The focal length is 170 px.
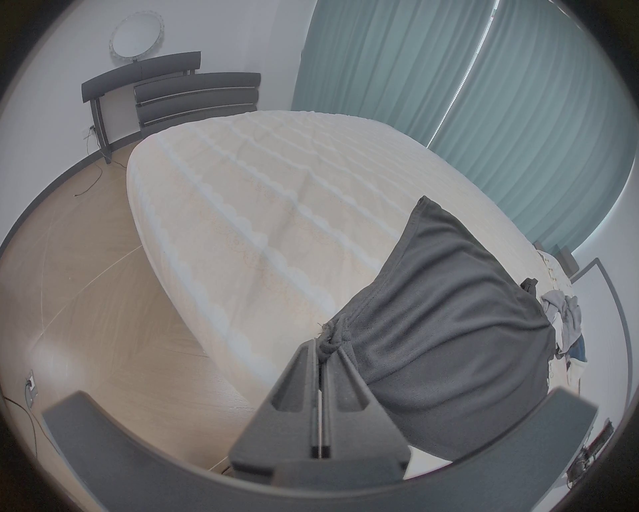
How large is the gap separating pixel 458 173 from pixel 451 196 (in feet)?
2.174

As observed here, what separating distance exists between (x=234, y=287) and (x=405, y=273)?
17.7cm

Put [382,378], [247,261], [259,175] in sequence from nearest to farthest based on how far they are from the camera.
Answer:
[382,378], [247,261], [259,175]

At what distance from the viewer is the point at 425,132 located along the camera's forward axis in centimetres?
111.2

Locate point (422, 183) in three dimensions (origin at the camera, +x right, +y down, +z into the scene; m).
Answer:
(0.281, -0.194, 0.404)

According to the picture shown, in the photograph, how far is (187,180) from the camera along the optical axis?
7.58 inches

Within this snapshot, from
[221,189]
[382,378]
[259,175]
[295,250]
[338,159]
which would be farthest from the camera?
[338,159]

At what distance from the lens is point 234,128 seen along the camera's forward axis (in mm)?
311

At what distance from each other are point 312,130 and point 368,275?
1.457ft

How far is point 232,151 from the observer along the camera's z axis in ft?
0.841

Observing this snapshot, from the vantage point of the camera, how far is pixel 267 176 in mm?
235

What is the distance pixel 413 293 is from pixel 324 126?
0.556m

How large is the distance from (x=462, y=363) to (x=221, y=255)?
0.278 m

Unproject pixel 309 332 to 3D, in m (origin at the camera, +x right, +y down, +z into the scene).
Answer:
(-0.008, 0.062, 0.134)

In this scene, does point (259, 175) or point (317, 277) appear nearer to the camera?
point (317, 277)

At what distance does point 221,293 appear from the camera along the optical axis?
0.133 meters

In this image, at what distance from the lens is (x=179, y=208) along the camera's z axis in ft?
0.547

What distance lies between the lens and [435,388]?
0.113 m

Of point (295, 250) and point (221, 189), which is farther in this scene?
point (221, 189)

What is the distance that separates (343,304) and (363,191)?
20.7 centimetres

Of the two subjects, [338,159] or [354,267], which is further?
[338,159]

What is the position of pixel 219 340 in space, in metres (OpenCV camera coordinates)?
(-0.079, 0.068, 0.119)

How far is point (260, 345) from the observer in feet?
0.392
